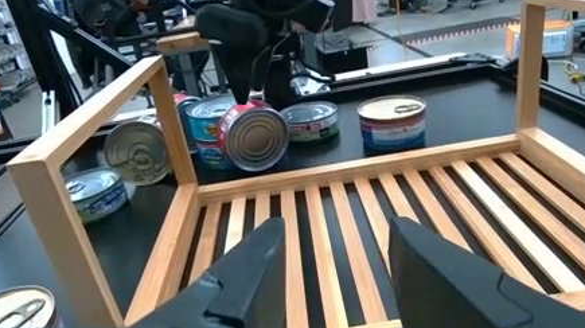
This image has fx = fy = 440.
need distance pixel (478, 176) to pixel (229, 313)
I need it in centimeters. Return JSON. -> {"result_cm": 44.8}
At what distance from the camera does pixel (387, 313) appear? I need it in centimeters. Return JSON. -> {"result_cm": 31.0}
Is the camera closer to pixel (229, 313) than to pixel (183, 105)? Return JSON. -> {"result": true}
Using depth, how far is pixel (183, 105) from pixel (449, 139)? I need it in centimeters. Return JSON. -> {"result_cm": 35.7}
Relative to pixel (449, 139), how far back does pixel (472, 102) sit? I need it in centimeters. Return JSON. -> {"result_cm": 10.3}
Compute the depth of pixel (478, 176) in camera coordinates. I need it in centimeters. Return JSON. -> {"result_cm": 46.0}
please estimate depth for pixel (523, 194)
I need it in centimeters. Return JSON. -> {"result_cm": 40.9}
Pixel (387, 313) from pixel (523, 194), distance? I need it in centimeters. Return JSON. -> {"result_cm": 19.6}
